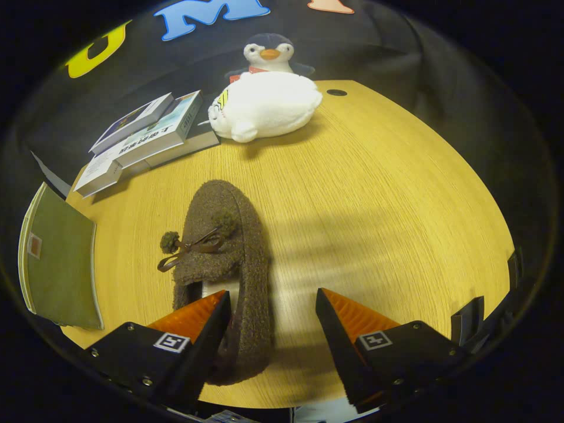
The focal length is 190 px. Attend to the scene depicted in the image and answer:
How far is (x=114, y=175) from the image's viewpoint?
0.274 metres

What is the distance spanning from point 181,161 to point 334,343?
0.385 m

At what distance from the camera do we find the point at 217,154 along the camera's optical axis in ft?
1.034

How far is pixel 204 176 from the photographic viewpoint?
0.290 metres

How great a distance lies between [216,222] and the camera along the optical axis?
0.504ft

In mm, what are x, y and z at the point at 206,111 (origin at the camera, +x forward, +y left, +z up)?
(353, 165, 259)

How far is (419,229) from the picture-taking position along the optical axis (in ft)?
0.628

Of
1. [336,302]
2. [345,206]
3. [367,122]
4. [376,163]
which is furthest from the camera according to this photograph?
[367,122]

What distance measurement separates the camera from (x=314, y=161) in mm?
271

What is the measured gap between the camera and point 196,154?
0.328 meters

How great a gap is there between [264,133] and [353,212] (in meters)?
0.192

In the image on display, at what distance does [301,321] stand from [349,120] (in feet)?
1.243

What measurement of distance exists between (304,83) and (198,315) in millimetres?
352

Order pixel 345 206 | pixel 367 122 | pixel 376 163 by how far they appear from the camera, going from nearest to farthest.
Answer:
1. pixel 345 206
2. pixel 376 163
3. pixel 367 122

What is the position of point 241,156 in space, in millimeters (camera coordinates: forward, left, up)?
(302, 65, 104)

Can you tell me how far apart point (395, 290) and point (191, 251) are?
204mm

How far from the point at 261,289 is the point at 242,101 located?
0.286 meters

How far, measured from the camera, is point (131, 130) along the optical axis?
0.304 m

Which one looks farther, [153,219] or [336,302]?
[153,219]

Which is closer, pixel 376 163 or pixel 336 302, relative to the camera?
pixel 336 302

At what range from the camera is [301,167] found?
0.269 meters

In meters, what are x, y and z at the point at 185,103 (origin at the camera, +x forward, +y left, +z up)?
(0.344, 0.221, 0.295)

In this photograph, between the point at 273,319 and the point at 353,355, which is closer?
the point at 353,355
